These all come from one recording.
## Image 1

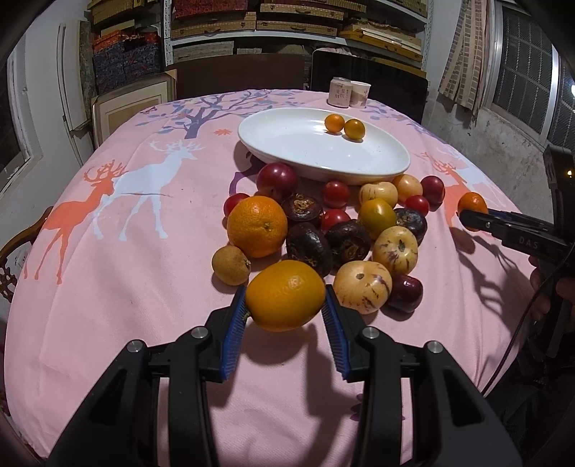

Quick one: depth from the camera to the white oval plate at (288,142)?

Around 12.4 inches

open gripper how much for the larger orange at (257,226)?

Around 1.8 inches

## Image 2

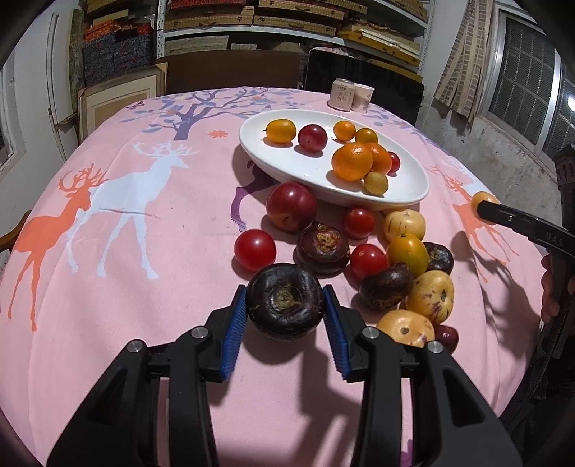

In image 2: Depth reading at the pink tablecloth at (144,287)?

Around 5.1 inches

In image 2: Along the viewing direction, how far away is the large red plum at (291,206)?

Around 6.6 inches

